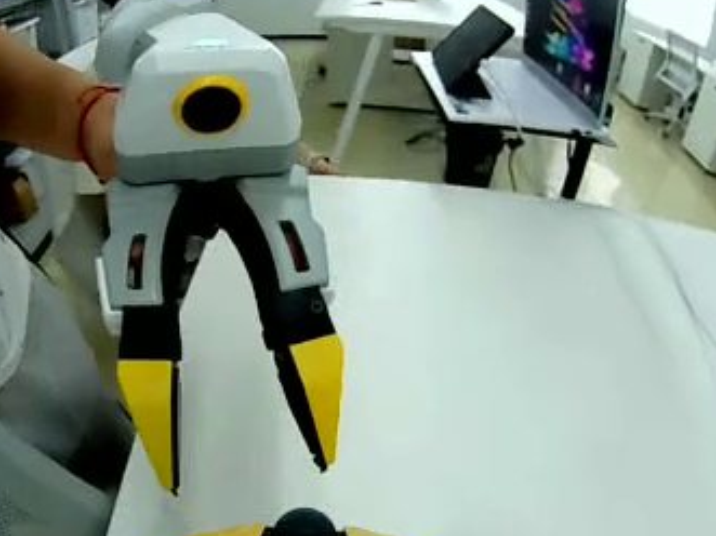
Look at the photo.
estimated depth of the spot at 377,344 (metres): 0.426
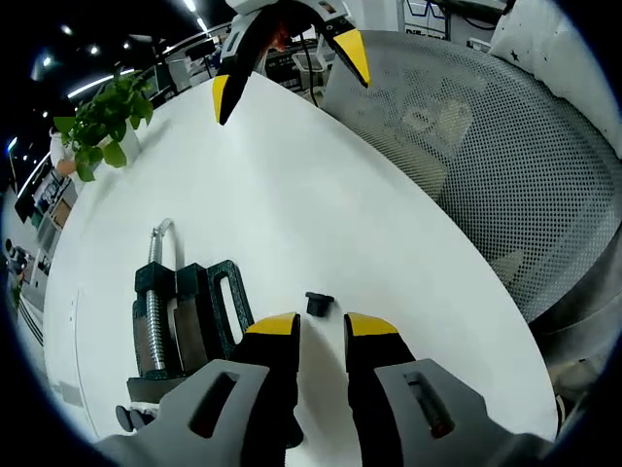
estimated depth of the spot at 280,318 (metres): 0.102
